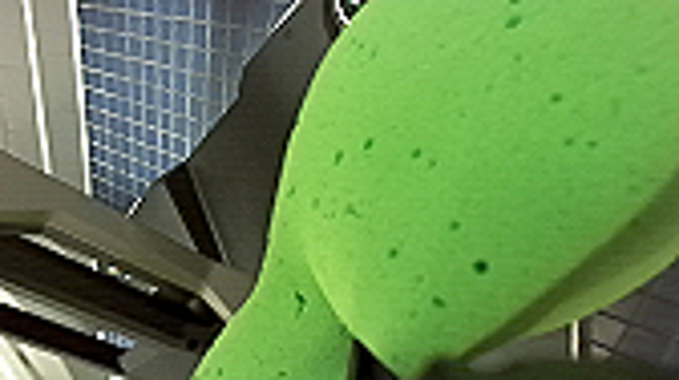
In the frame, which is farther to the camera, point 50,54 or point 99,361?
point 50,54

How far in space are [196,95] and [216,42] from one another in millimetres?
127

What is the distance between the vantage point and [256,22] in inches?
26.33

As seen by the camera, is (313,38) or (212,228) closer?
(313,38)

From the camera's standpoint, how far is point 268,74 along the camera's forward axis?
0.370 metres

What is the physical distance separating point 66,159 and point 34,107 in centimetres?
16.5

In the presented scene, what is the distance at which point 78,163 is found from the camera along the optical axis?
3.434 ft

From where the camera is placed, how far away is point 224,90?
0.746 m

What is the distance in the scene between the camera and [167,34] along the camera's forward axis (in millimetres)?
780

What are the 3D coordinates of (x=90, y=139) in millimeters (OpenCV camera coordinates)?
(-696, -157, 1022)

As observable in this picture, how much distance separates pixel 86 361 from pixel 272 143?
264mm

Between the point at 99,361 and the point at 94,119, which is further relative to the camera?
the point at 94,119

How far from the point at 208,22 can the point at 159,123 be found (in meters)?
0.284

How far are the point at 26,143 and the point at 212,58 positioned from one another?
0.606m

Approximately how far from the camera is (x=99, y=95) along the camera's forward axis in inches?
37.47

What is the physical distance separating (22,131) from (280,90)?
3.045 feet

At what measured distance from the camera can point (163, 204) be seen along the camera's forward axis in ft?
1.644

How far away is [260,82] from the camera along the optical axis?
1.245 ft

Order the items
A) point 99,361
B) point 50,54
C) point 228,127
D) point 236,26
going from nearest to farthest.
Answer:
point 99,361
point 228,127
point 236,26
point 50,54

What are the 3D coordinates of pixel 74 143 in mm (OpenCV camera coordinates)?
(-740, -144, 1017)

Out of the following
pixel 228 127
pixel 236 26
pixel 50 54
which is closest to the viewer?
pixel 228 127

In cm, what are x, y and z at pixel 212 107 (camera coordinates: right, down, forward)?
(-25.8, -18.9, 77.3)

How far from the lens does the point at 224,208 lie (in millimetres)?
483
